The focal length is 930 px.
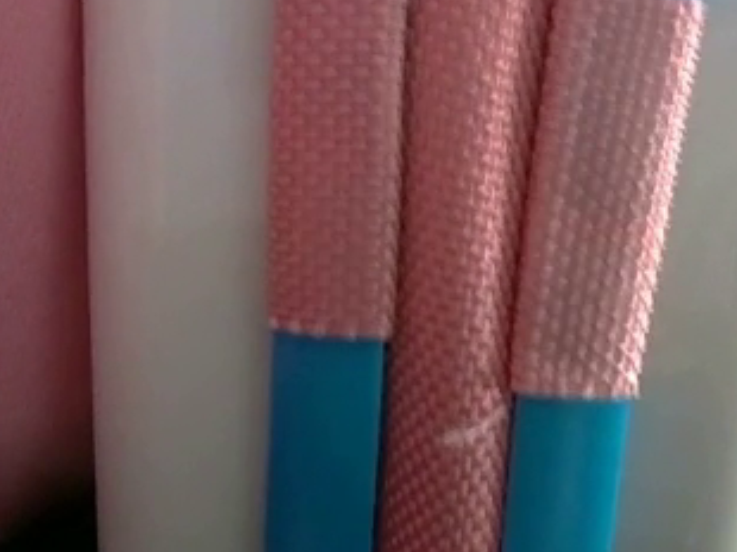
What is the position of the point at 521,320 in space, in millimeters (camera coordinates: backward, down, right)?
(-85, 4, 14)

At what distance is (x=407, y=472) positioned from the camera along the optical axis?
0.290ft

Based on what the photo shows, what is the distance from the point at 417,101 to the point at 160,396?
0.121 ft

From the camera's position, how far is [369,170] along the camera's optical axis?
85mm

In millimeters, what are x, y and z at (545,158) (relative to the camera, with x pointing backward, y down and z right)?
(-83, -10, 16)

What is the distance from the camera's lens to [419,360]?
8.7 cm

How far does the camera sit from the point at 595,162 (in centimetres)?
8.2

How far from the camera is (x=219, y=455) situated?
91 mm

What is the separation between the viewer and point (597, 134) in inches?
3.22

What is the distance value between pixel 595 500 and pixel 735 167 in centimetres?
3.4

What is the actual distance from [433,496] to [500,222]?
26 millimetres

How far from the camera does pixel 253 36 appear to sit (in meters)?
0.09

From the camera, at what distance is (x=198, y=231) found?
8.8 cm

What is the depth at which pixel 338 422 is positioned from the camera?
3.46 inches

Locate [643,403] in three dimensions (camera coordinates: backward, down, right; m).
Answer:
(-0.087, 0.012, 0.027)

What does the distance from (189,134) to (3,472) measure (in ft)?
0.15

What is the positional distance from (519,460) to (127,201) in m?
0.04
